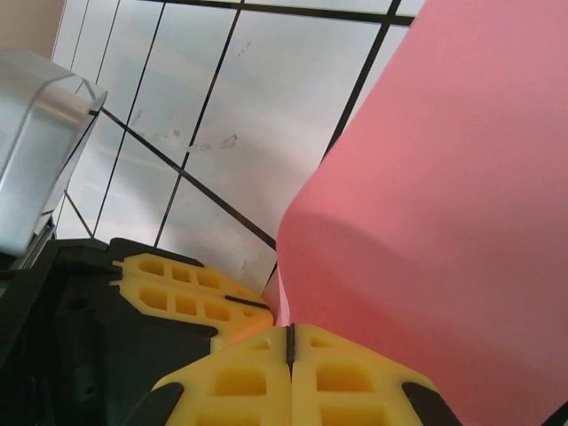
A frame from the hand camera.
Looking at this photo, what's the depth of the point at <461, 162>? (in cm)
That's 10 cm.
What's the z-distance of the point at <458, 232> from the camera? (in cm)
Roughly 10 cm.
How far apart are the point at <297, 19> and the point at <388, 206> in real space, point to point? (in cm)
roughly 10 cm
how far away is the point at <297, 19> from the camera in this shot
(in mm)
163 mm, roughly.
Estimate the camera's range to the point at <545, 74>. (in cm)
Approximately 9 cm.
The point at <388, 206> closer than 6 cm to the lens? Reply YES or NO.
NO.
